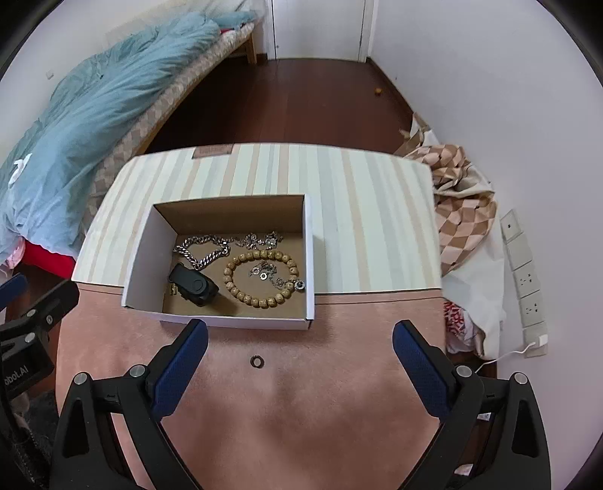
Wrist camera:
- What's the distance from my viewpoint to the pink cloth at (302, 414)?
1) 195 mm
2) 299 mm
- 1
- So how far is the pink cloth at (302, 414) from the open white cardboard box at (143, 248)?
1) 147 mm
2) 378 mm
3) 236 mm
- 3
- the depth at the open white cardboard box at (143, 248)?
1) 48 mm
2) 126 mm
3) 78 mm
4) 204 mm
- 4
- Could you estimate how far the table at (358, 210) is from the camera?
1) 431 mm
2) 631 mm
3) 294 mm
- 3
- Can you measure point (236, 250) to point (213, 214)?
1) 52 mm
2) 111 mm
- 1
- Estimate how far from the lens point (145, 269) is.
1) 207 mm
2) 96 mm
3) 45 mm
4) 21 mm
- 1
- How far is point (316, 444) from where the picture was taken?
1) 82 mm
2) 38 mm
3) 392 mm
4) 179 mm
- 4
